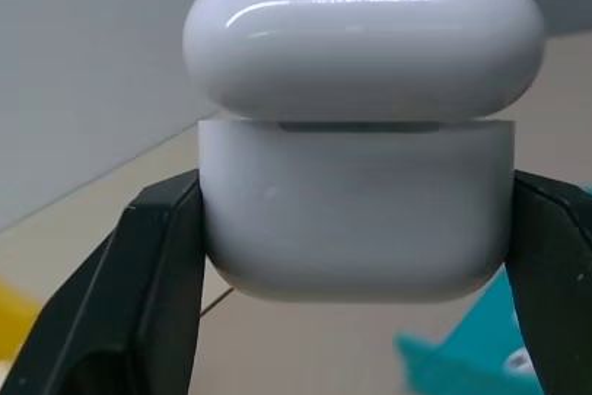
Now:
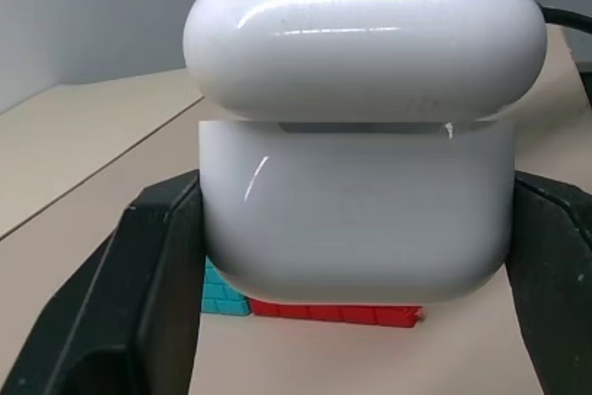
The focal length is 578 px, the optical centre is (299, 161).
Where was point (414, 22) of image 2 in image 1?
moved
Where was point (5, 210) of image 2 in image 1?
hidden
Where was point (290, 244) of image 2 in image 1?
moved
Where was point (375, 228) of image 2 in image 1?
moved
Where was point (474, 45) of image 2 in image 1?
moved
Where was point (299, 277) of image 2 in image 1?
moved
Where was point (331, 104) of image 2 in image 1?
moved
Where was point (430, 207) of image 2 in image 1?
moved
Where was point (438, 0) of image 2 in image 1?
moved
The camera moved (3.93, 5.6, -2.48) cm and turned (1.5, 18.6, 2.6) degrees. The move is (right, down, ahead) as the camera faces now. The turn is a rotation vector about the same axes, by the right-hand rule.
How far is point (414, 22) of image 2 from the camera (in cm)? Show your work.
In image 1: it moved, so can't triangulate
Estimated depth ≈ 7.4 cm
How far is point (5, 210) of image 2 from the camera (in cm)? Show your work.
In image 1: hidden, so can't triangulate
Estimated depth ≈ 43.1 cm
